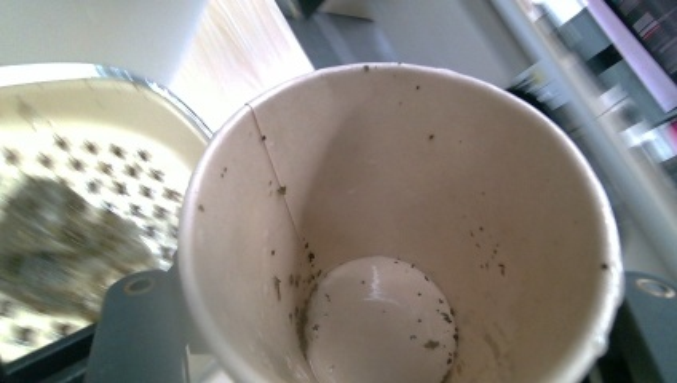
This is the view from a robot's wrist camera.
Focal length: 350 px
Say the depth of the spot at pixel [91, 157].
6 inches

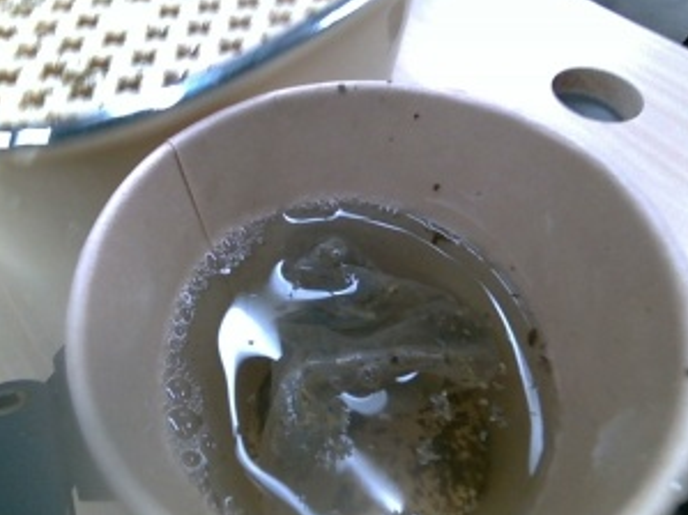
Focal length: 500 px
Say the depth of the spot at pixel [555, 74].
12 inches

